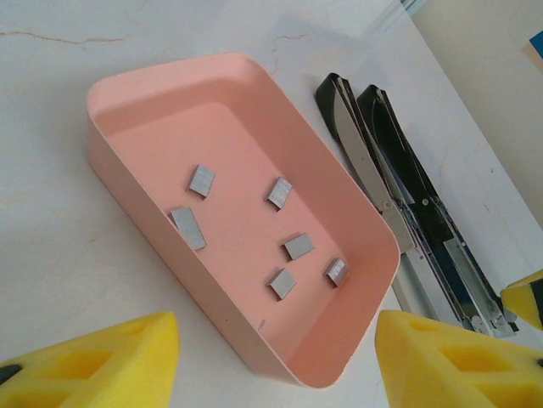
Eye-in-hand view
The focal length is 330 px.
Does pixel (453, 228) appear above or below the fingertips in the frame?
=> In the frame, pixel (453, 228) is above the fingertips.
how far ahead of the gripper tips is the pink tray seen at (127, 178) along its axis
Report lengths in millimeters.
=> Looks like 68 mm.
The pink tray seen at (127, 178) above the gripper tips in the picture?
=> Yes.
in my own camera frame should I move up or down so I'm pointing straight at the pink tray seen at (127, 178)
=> Up, toward the pink tray seen at (127, 178).
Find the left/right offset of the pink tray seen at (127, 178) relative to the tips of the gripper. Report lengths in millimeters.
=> Maybe 66 mm to the left.
